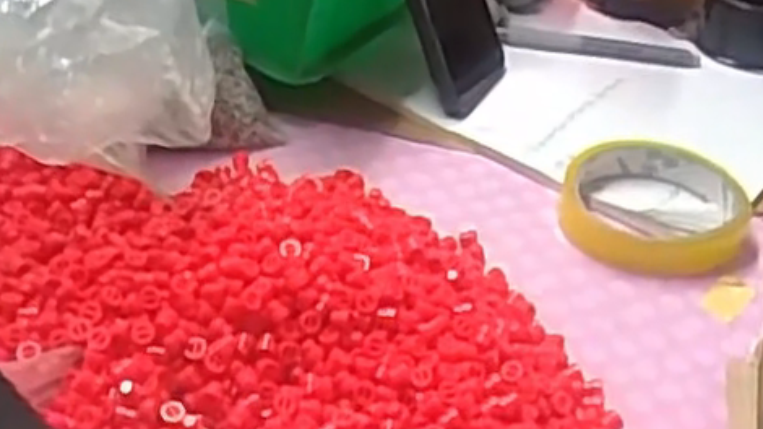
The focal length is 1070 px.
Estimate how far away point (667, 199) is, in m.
0.55
